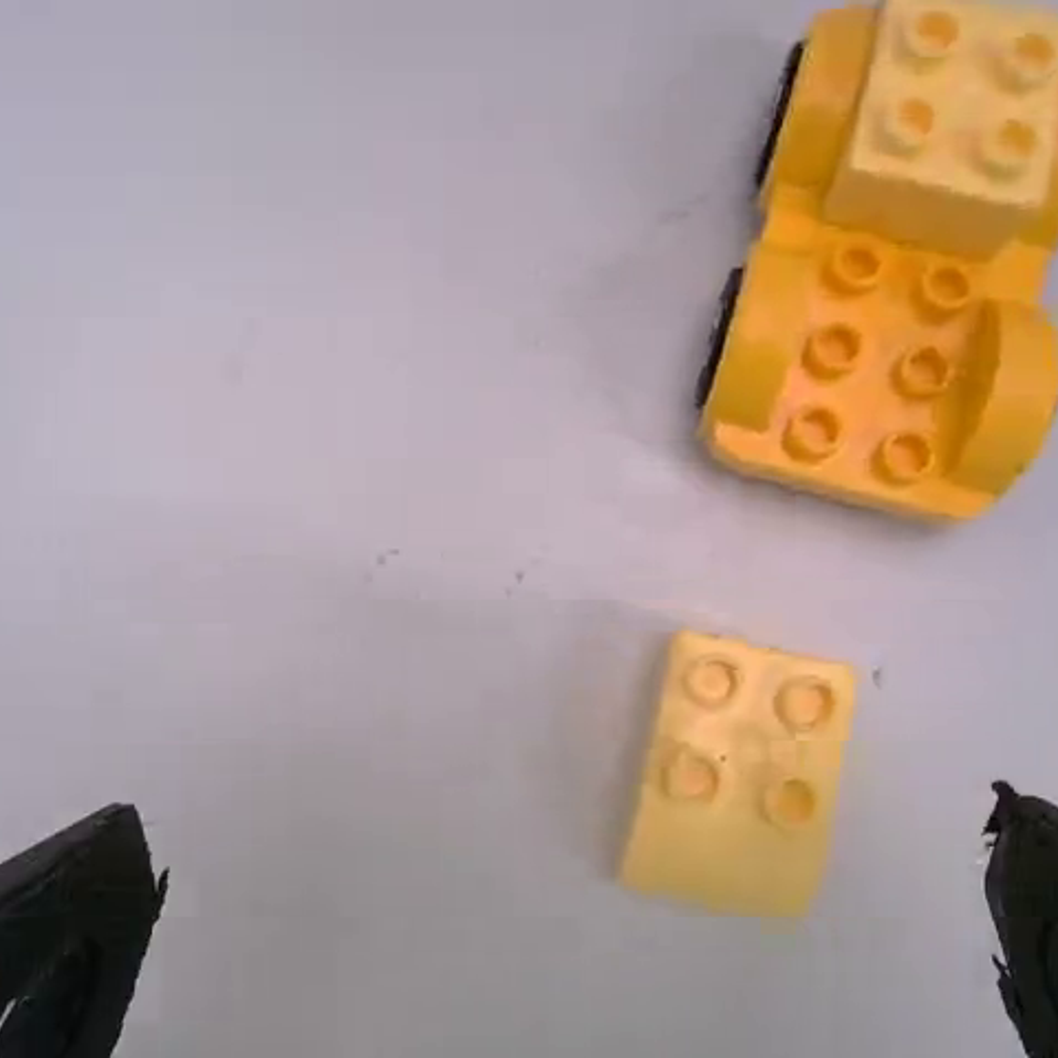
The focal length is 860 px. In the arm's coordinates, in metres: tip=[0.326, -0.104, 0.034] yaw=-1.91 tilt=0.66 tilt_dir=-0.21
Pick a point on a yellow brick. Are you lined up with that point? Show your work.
Yellow brick: at (743, 772)
Spot straight below the gripper: (608, 792)
Error right in the picture ≈ 0.024 m
Error up in the picture ≈ 0.005 m
Picture right, in the arm's axes = (cos(yaw), sin(yaw)) = (cos(-1.91), sin(-1.91)) = (-0.333, -0.943)
Picture up, in the arm's axes = (-sin(yaw), cos(yaw)) = (0.943, -0.333)
Move = error right × picture right + error up × picture up = 0.024 × (-0.333, -0.943) + 0.005 × (0.943, -0.333) = (-0.003, -0.024) m
Goal = tip + move = (0.326, -0.104) + (-0.003, -0.024) = (0.323, -0.128) m
Distance to move = √((-0.003)² + (-0.024)²) = 0.024 m
Lined up (within 0.02 m)? 0.024 ≥ 0.02, so no
